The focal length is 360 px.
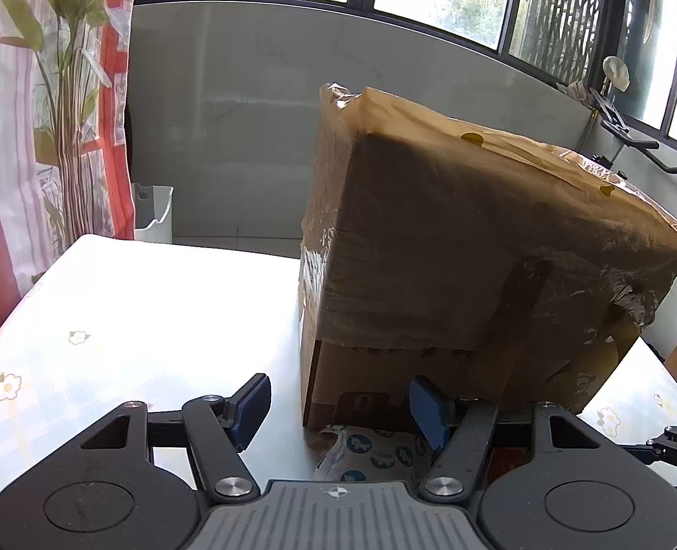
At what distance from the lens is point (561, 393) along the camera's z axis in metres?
0.255

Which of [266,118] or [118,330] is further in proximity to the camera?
[266,118]

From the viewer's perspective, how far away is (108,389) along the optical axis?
9.43 inches

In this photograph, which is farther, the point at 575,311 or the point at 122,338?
the point at 122,338

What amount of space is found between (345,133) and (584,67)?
233.5cm

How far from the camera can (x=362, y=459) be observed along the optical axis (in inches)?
7.96

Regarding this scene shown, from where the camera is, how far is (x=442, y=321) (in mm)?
196

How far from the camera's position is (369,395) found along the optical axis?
8.96 inches

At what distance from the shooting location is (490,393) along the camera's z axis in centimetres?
20.4

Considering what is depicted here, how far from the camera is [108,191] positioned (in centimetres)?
54.8

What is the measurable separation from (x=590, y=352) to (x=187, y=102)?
1.375m

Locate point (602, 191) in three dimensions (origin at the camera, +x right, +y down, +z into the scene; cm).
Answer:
(14.3, -4.8, 15.3)

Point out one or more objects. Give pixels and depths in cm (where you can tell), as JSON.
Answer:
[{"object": "exercise bike", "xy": [640, 144]}, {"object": "white bin", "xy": [154, 212]}, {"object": "red flowered curtain", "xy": [35, 141]}, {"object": "box", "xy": [480, 260], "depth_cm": 17.4}]

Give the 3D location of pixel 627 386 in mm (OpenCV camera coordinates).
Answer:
(386, 140, 345)

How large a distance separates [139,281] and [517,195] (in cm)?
38.3

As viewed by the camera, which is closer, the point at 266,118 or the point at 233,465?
the point at 233,465

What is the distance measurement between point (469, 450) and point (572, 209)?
0.145 m

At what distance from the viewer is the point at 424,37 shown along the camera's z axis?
1.181 m
